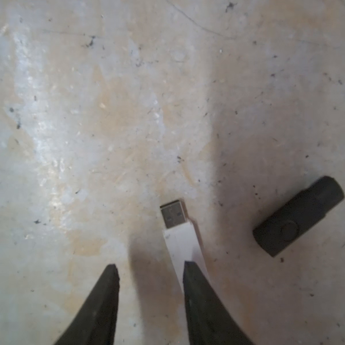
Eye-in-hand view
(1) How long is the black drive at pixel (298, 215)?
Solution: ~0.056 m.
